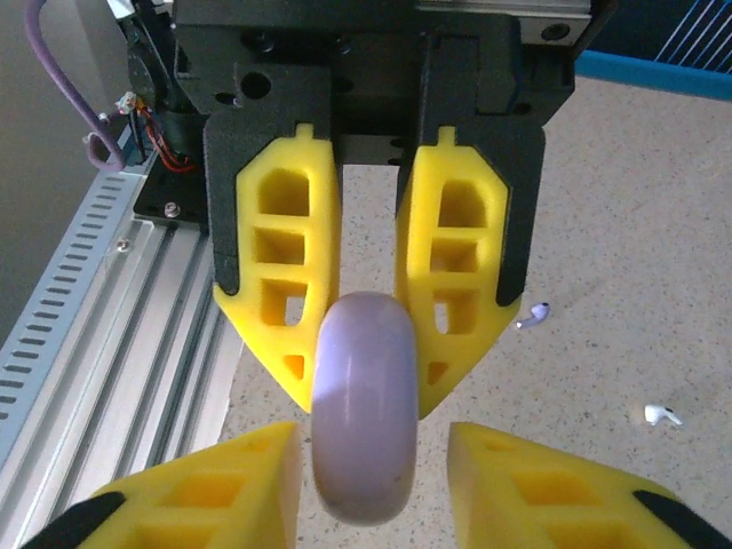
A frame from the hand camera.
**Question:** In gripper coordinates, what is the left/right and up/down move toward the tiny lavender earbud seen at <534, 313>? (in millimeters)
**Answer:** Right: 143 mm, down: 128 mm.

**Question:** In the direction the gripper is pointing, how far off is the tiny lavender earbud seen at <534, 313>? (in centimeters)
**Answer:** Around 26.9 cm.

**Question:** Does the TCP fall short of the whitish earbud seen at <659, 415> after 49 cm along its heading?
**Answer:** Nope.

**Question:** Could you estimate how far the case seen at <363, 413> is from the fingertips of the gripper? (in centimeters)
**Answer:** Around 1.9 cm.

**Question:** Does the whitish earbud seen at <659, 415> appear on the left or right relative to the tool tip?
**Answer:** Right.

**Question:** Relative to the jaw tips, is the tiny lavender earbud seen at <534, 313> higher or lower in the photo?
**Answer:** Higher.

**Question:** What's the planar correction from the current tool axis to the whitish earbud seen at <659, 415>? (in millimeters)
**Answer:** Right: 229 mm, down: 180 mm.

